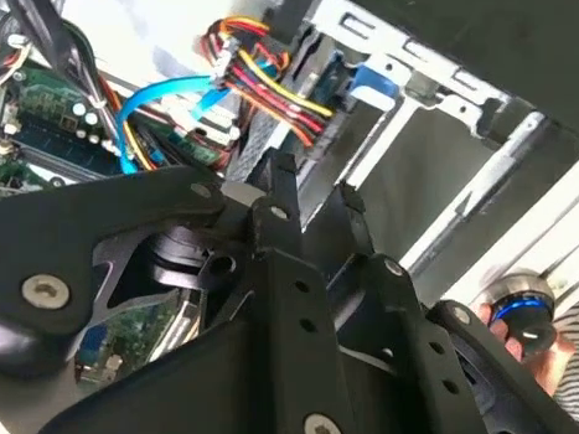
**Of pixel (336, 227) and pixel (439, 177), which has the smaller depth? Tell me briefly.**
Weighing pixel (336, 227) against pixel (439, 177) for camera distance, the nearer is pixel (336, 227).

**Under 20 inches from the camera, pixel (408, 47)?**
Yes

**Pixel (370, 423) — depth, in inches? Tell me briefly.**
Relative to the camera, pixel (370, 423) sits at a depth of 3.1 inches.

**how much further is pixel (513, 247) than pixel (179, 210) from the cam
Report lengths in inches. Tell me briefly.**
From the viewpoint, pixel (513, 247) is farther than pixel (179, 210) by approximately 13.7 inches.

